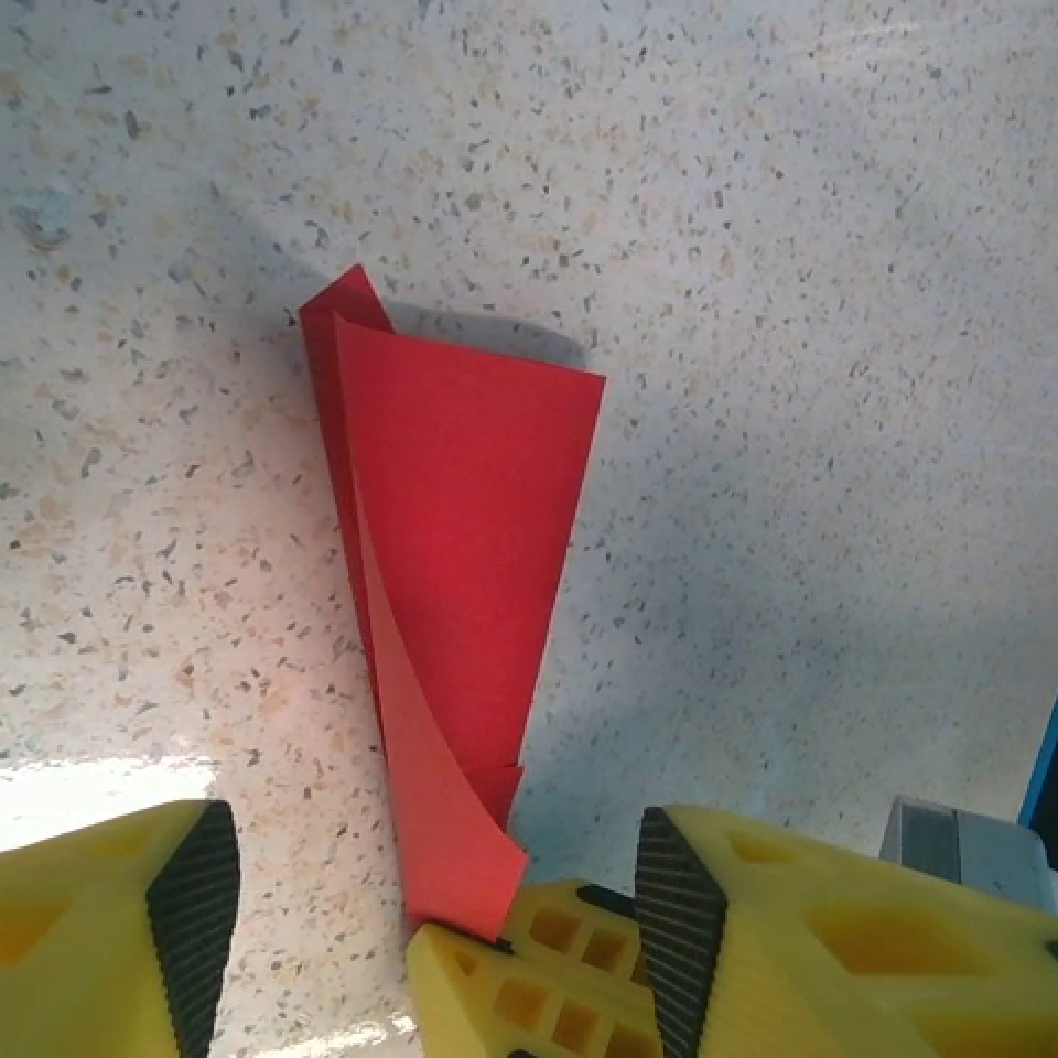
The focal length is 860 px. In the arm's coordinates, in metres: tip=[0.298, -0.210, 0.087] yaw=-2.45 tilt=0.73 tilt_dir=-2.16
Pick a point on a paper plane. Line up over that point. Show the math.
Paper plane: at (459, 530)
Where the gripper would land: (153, 629)
Gap right in the image ≈ 0.067 m
Gap up in the image ≈ 0.007 m
Image right, in the arm's axes = (cos(yaw), sin(yaw)) = (cos(-2.45), sin(-2.45)) = (-0.770, -0.638)
Image up, in the arm's axes = (-sin(yaw), cos(yaw)) = (0.638, -0.770)
Move = gap right × image right + gap up × image up = 0.067 × (-0.770, -0.638) + 0.007 × (0.638, -0.770) = (-0.047, -0.048) m
Target = tip + move = (0.298, -0.210) + (-0.047, -0.048) = (0.251, -0.258) m
Length of the move = √((-0.047)² + (-0.048)²) = 0.067 m
Lined up to begin with (within 0.02 m)? 0.067 ≥ 0.02, so no
